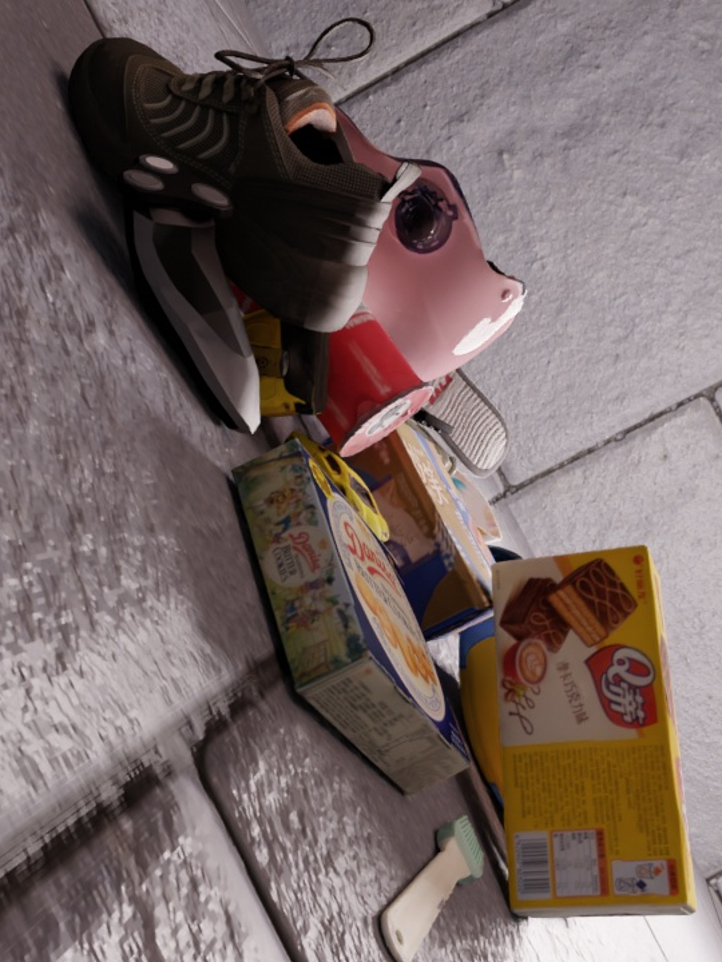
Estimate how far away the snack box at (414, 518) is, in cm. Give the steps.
Edge pixels: (396, 428), (480, 620)
Physical size across the view ~ 15.8 cm
Apparent size = sqrt((480 - 396)**2 + (620 - 428)**2) = 210 px
Focal length ~ 1230 px
Depth = focal length * physical size / apparent size = 1230 * 15.8 / 210 = 92.5 cm
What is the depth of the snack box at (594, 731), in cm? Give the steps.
Edge pixels: (577, 552), (603, 915)
Physical size across the view ~ 23.8 cm
Apparent size = sqrt((603 - 577)**2 + (915 - 552)**2) = 364 px
Depth = focal length * physical size / apparent size = 1230 * 23.8 / 364 = 80.4 cm
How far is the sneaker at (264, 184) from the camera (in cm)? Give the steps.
Edge pixels: (84, 51), (365, 287)
Physical size across the view ~ 20.5 cm
Apparent size = sqrt((365 - 84)**2 + (287 - 51)**2) = 367 px
Depth = focal length * physical size / apparent size = 1230 * 20.5 / 367 = 68.7 cm
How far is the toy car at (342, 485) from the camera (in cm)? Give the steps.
Edge pixels: (293, 432), (390, 538)
Physical size across the view ~ 8.9 cm
Apparent size = sqrt((390 - 293)**2 + (538 - 432)**2) = 144 px
Depth = focal length * physical size / apparent size = 1230 * 8.9 / 144 = 76.0 cm
